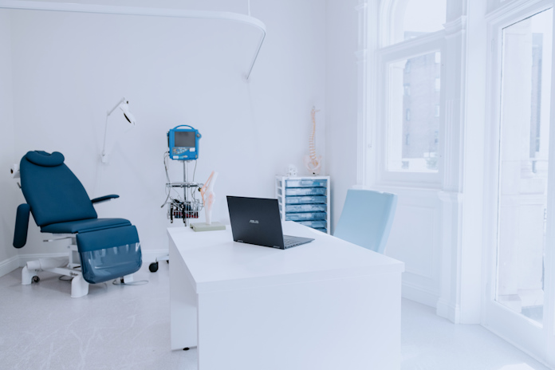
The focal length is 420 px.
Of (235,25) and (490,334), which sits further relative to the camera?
(235,25)

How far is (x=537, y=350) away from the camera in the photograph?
2.28m

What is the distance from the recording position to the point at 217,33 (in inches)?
177

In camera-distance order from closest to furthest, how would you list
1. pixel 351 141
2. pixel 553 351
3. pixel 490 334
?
1. pixel 553 351
2. pixel 490 334
3. pixel 351 141

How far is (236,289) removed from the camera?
1.32m

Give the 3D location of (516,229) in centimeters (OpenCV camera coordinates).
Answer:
(146, 27, 254)

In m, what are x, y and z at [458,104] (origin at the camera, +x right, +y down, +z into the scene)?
(1.21, -0.54, 2.78)

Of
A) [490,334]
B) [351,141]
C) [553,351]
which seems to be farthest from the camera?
[351,141]

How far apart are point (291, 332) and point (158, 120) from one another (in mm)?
3499

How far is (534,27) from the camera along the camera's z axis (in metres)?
2.38

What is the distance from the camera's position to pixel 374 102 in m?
3.69

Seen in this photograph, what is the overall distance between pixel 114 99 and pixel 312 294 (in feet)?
12.1

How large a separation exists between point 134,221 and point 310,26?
9.48 feet

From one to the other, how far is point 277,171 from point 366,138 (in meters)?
1.27

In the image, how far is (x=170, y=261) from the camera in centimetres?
243

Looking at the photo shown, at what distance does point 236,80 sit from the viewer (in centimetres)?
455

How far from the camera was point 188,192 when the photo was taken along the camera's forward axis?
452cm

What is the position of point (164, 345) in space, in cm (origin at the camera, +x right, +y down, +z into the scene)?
(-67, 95, 247)

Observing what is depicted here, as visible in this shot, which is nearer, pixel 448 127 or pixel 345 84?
pixel 448 127

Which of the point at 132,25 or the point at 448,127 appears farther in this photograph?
the point at 132,25

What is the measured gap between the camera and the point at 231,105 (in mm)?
4547

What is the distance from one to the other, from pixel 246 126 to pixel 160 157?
38.8 inches

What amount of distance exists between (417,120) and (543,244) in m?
1.38
